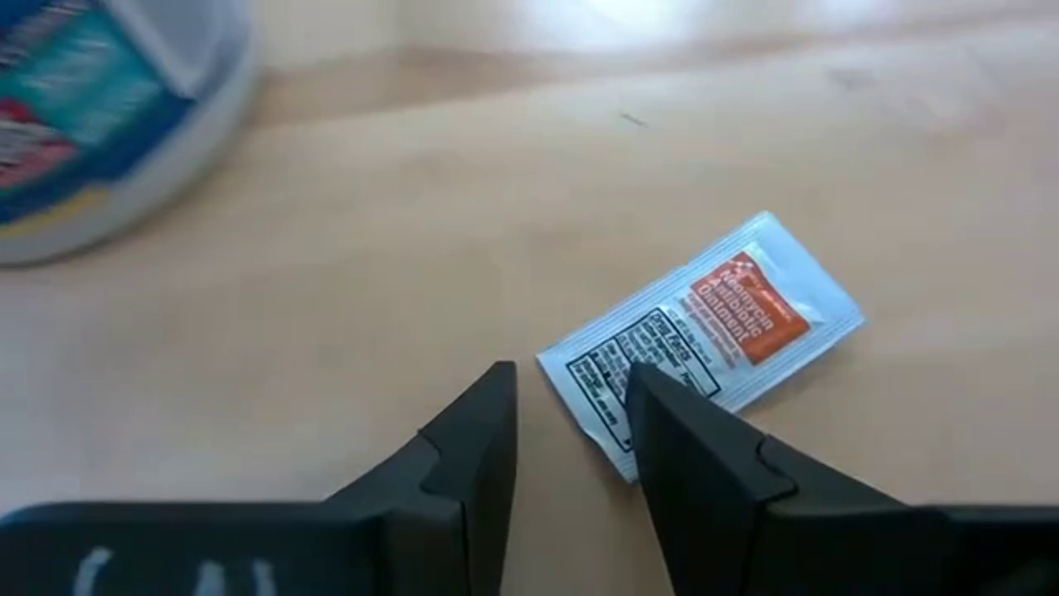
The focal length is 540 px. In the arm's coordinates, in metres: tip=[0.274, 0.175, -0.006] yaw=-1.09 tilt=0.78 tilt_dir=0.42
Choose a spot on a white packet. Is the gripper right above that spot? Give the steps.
White packet: pixel (745, 313)
Where the gripper would land: (583, 396)
Offset right in the picture ≈ 0.031 m
Offset up in the picture ≈ 0.013 m
Picture right, in the arm's axes = (cos(yaw), sin(yaw)) = (cos(-1.09), sin(-1.09)) = (0.462, -0.887)
Picture up, in the arm's axes = (-sin(yaw), cos(yaw)) = (0.887, 0.462)
Move = offset right × picture right + offset up × picture up = 0.031 × (0.462, -0.887) + 0.013 × (0.887, 0.462) = (0.026, -0.021) m
Goal = tip + move = (0.274, 0.175) + (0.026, -0.021) = (0.300, 0.154) m
Distance to move = √(0.026² + (-0.021)²) = 0.033 m
Lined up (within 0.02 m)? 0.033 ≥ 0.02, so no
